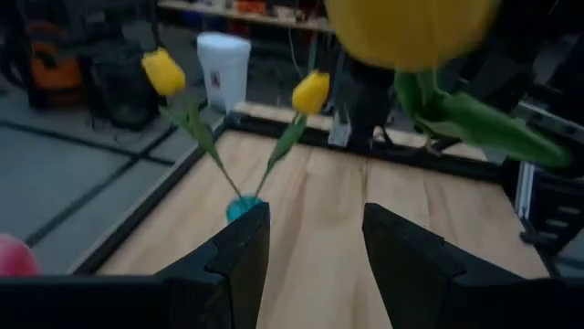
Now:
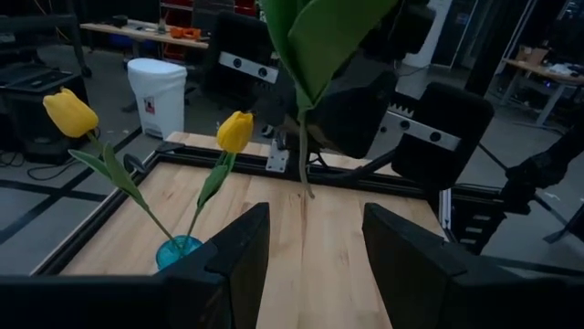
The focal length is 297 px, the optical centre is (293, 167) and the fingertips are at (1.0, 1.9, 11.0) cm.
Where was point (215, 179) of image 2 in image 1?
[287, 140]
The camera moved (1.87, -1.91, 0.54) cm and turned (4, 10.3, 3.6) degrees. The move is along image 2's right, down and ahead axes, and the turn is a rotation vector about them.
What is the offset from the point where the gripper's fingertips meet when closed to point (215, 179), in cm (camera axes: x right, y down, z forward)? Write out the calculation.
Same point in image 1: (287, 140)
Lens distortion: small
Without the rotation = (287, 140) rotated by (-4, -10.3, -3.6) degrees = (232, 163)
Disparity in x = 232 - 215 = 17 px
Pixels from centre = 232 - 293 = -61 px
Depth = (focal length · move right - pixels from centre · move ahead) / disparity = (297 · 1.87 - (-61) · 0.54) / 17 = (555.39 - (-32.94)) / 17 = 588.33 / 17 = 34.6 cm
Right of the camera = (x - centre x) · depth / focal length = (215 - 293) · 34.6 / 297 = -9.1 cm
Down from the camera = (y - centre y) · depth / focal length = (179 - 167) · 34.6 / 297 = 1.4 cm
Offset = (right, down, depth) - fingertips = (-9.1, 1.4, 34.6) - (1.0, 1.9, 11.0) = (-10.1, -0.5, 23.6) cm
Would closing now pinch that exact spot? no
